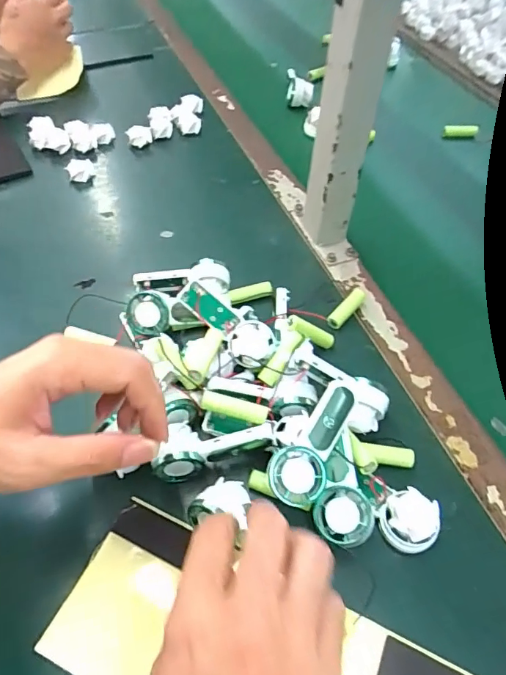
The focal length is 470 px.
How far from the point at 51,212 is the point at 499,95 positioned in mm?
750

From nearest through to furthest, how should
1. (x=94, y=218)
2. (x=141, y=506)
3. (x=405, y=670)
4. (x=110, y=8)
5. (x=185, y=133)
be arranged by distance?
(x=405, y=670), (x=141, y=506), (x=94, y=218), (x=185, y=133), (x=110, y=8)

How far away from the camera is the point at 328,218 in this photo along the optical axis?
519 millimetres

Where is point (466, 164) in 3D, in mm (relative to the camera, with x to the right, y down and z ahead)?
(318, -257, 705)

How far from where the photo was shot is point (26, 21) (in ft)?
2.54

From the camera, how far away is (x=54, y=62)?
2.741 ft

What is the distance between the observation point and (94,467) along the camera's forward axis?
0.26 meters

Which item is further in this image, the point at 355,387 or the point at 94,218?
the point at 94,218

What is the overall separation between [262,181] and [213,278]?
22.0 cm

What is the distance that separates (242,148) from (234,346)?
0.40 metres

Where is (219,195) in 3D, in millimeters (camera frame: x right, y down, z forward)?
(-44, -185, 619)

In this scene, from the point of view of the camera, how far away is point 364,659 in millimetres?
306

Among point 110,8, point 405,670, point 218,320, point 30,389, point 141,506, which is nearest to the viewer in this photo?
point 30,389

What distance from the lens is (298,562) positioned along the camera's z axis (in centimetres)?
22.9

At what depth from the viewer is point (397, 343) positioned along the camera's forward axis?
47.0 centimetres

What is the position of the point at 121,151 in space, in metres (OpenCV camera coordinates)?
(-0.192, -0.271, 0.690)

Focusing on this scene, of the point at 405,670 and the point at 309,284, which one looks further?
the point at 309,284

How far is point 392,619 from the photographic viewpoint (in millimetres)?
324

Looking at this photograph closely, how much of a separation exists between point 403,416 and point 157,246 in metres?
0.33

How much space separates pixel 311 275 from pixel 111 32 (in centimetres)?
81.8

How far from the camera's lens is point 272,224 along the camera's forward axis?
57.7 centimetres

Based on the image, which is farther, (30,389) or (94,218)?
(94,218)

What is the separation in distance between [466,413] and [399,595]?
0.560ft
